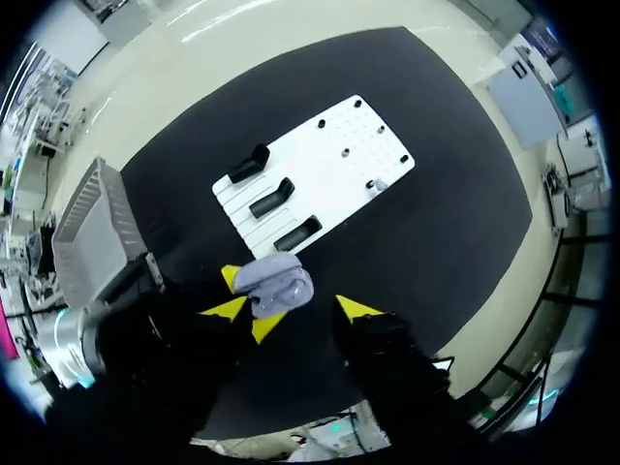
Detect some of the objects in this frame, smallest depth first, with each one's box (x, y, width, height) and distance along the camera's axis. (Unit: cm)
1. black curved plastic part: [249, 177, 45, 42], 26.2 cm
2. black curved plastic part: [274, 216, 48, 36], 26.3 cm
3. black curved plastic part: [228, 143, 42, 40], 27.3 cm
4. white pegboard tray: [212, 95, 203, 164], 29.5 cm

